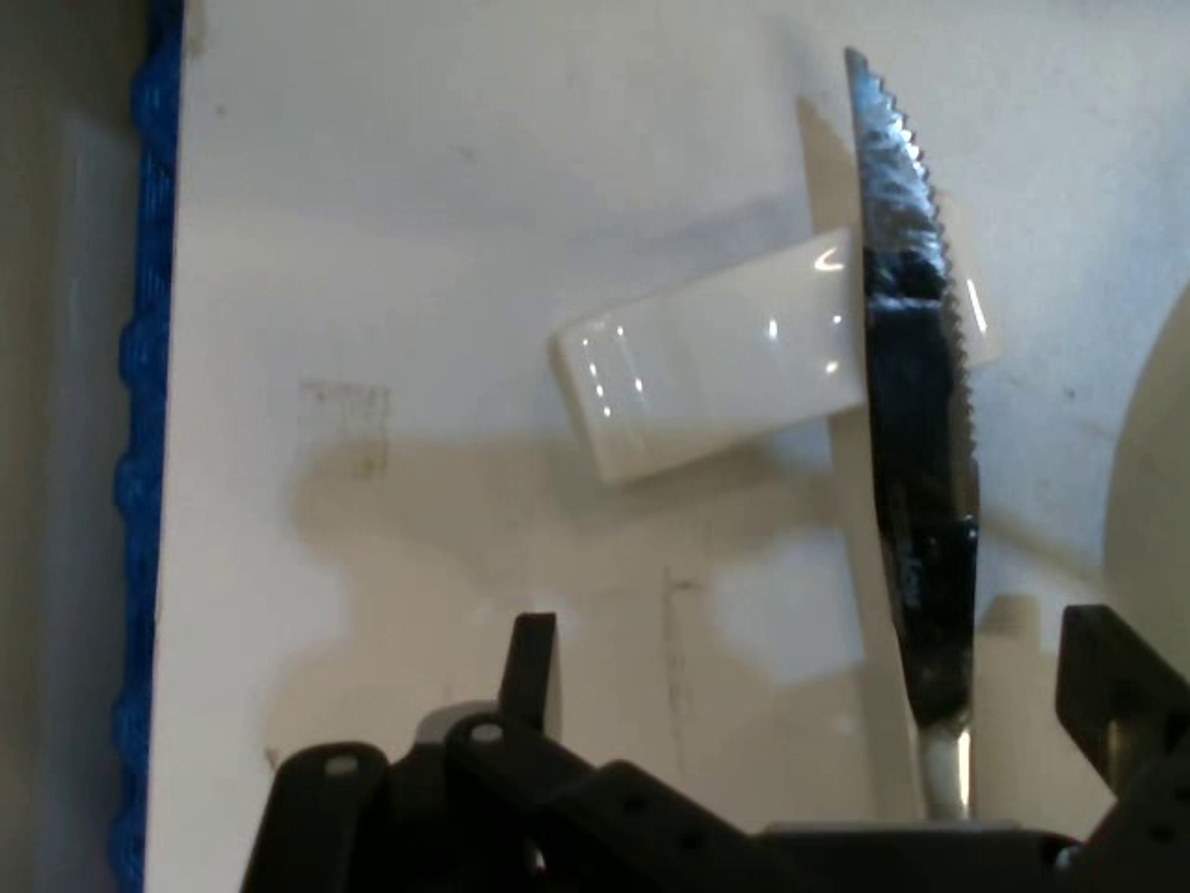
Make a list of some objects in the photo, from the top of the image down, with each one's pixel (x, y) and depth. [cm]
- blue woven plastic object: [155, 90]; 43.1 cm
- serrated metal knife: [925, 471]; 19.6 cm

